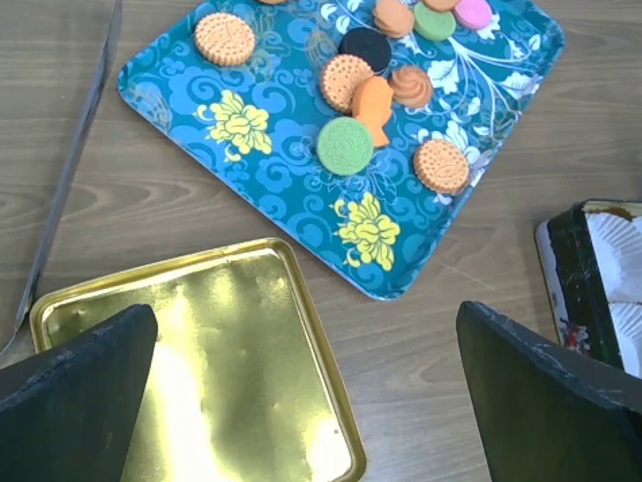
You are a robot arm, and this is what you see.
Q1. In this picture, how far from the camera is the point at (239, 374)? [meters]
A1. About 0.344 meters.

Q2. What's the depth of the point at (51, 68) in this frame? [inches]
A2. About 15.0 inches.

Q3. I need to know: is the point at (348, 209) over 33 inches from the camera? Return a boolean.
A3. False

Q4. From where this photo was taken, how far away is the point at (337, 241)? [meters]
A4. About 0.397 meters.

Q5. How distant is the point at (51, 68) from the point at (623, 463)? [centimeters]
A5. About 42.0 centimeters.

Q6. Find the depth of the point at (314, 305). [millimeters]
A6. About 378 millimeters.

